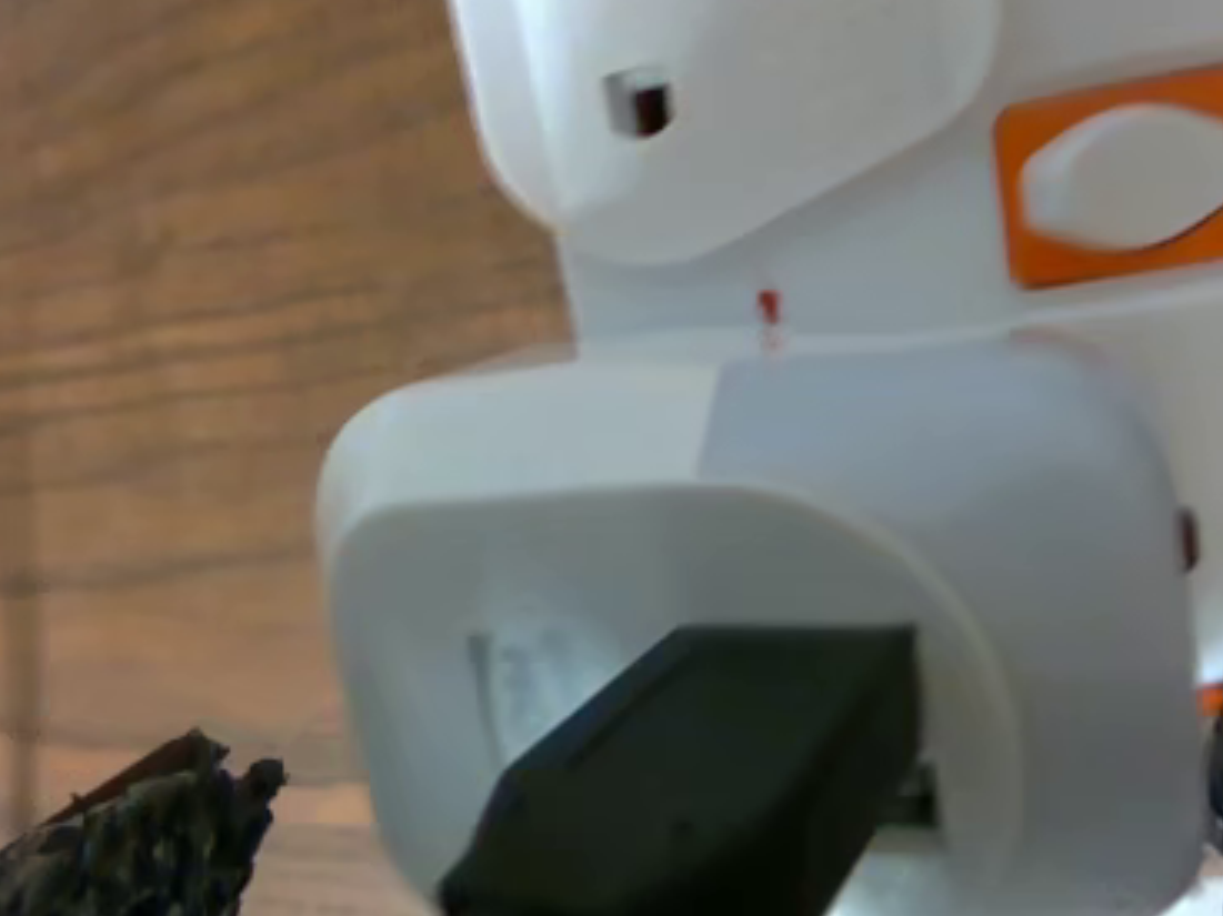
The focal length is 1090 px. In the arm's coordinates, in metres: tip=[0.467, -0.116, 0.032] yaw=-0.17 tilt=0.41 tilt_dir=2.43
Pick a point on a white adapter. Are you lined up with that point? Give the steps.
White adapter: pixel (878, 61)
Going straight down, the gripper lands at: (803, 612)
Offset right in the image ~ 0.013 m
Offset up in the image ~ 0.063 m
Image right, in the arm's axes = (cos(yaw), sin(yaw)) = (cos(-0.17), sin(-0.17)) = (0.986, -0.169)
Image up, in the arm's axes = (-sin(yaw), cos(yaw)) = (0.169, 0.986)
Move = offset right * image right + offset up * image up = 0.013 * (0.986, -0.169) + 0.063 * (0.169, 0.986) = (0.023, 0.060) m
Goal = tip + move = (0.467, -0.116) + (0.023, 0.060) = (0.490, -0.056) m
Distance to move = sqrt(0.023**2 + 0.060**2) = 0.064 m
Lined up (within 0.02 m)? 0.064 >= 0.02, so no
